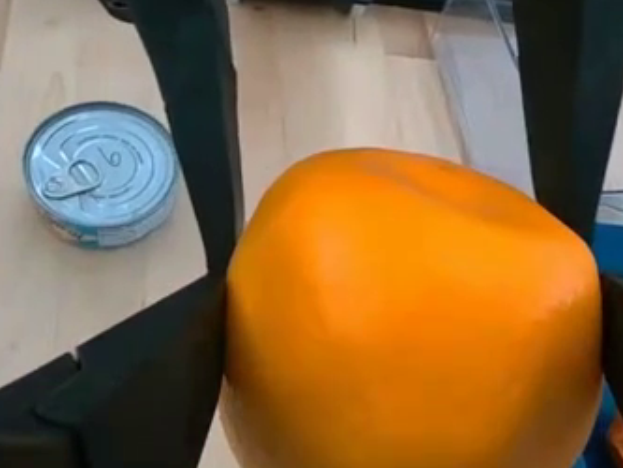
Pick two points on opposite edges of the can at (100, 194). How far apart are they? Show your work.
Real span ≈ 9.0 cm
Edge pixels: (100, 102), (100, 248)
Span in pixels = 248 − 102 = 146 px
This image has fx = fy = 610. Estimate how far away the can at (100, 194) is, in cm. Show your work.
Depth = focal length × real span / span in pixels = 610 × 9.0 / 146 = 37.6 cm
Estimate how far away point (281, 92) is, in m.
0.459
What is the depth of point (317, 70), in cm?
48.2
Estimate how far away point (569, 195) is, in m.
0.128
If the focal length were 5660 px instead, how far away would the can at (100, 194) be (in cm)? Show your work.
Depth = focal length × real span / span in pixels = 5660 × 9.0 / 146 = 348.9 cm
